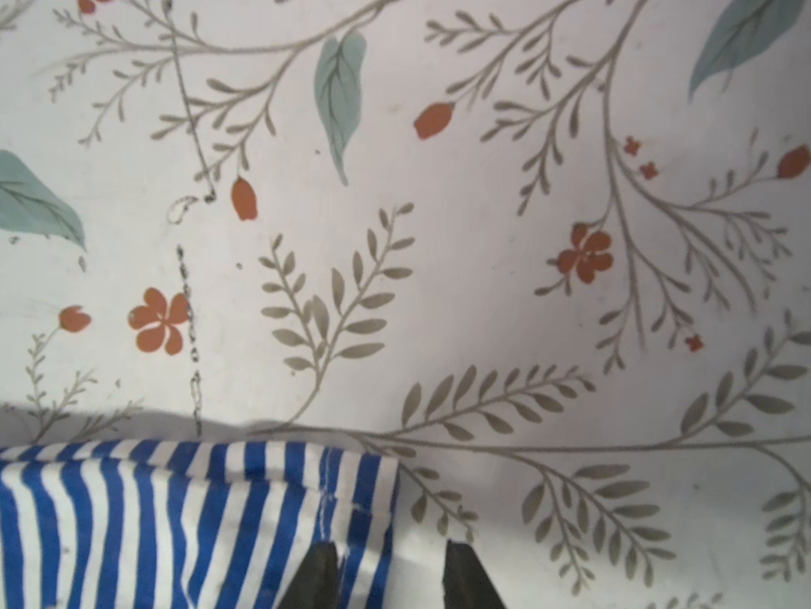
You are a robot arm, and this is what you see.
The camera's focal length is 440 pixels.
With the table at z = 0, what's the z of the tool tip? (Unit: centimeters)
1.8 centimetres
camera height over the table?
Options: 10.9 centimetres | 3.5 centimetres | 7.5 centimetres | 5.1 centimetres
10.9 centimetres
